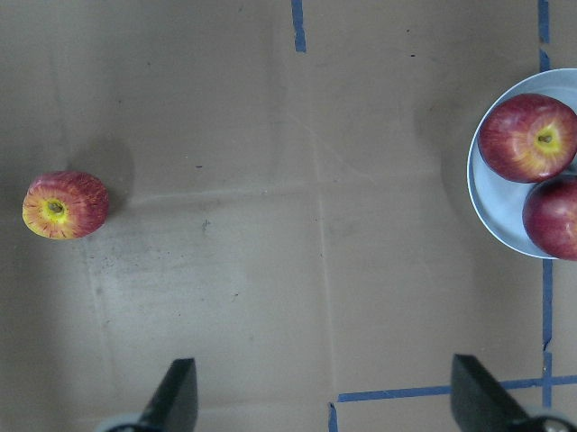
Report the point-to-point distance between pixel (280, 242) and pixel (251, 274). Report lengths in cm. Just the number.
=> 4.8
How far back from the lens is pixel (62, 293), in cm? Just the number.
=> 45.3
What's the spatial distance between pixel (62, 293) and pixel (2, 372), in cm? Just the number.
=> 12.1
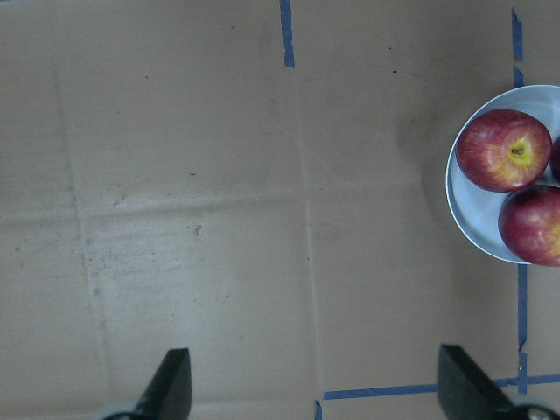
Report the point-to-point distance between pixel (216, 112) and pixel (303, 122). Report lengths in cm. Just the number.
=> 9.3
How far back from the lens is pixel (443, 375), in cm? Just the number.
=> 14.1
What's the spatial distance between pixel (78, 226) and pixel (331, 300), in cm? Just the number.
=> 29.4
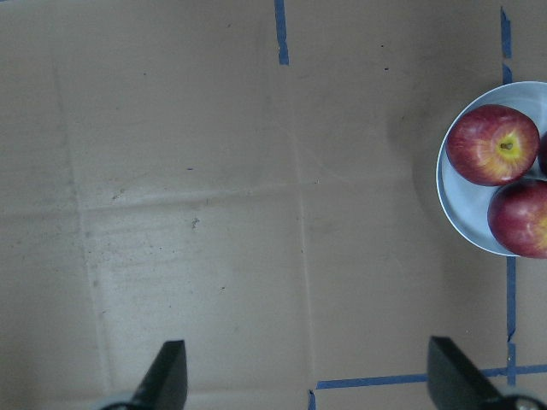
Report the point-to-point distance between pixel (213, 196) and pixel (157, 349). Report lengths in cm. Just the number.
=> 19.7
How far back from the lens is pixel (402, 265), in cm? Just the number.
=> 45.2
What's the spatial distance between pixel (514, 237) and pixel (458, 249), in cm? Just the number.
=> 6.6
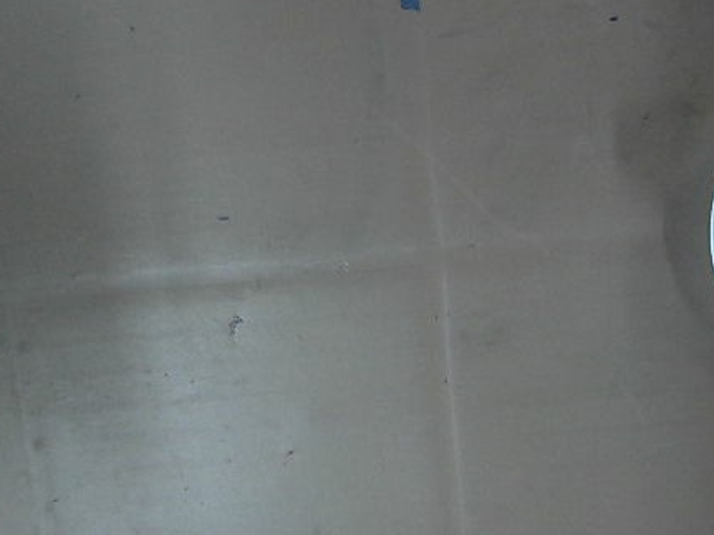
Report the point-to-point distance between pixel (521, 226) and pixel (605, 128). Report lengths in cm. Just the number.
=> 7.0
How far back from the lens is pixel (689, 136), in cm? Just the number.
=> 41.5
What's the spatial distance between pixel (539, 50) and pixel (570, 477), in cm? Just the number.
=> 24.4
